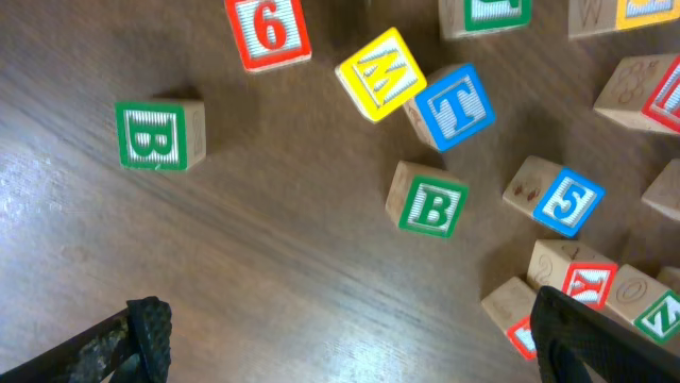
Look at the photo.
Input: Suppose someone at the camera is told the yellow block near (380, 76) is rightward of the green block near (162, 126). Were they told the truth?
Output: Yes
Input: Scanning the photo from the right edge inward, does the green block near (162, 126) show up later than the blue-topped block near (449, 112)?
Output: Yes
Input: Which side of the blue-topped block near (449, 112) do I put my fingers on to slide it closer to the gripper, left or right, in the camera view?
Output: Right
